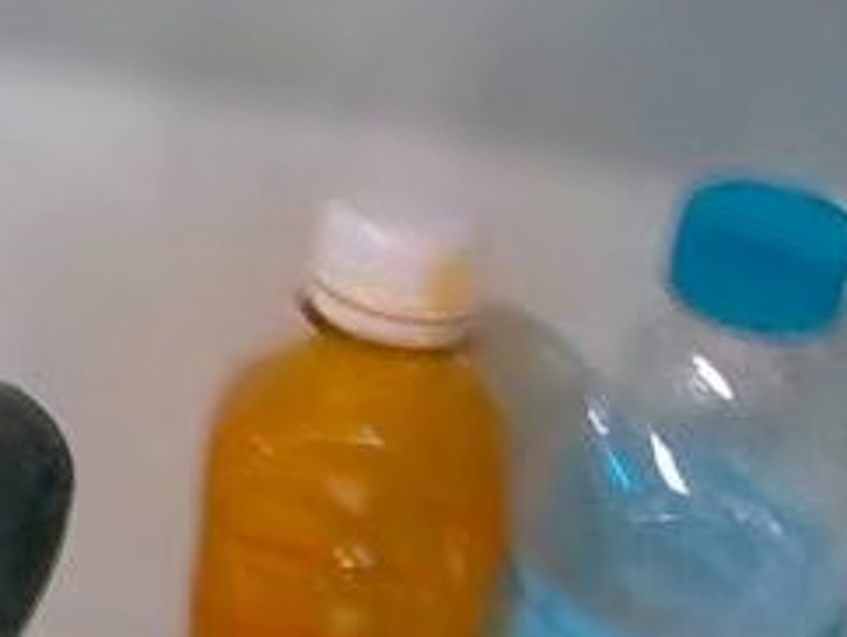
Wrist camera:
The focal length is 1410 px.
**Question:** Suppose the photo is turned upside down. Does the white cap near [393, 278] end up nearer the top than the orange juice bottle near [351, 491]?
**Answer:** no

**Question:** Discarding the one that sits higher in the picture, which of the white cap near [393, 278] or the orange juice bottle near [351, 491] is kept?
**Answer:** the orange juice bottle

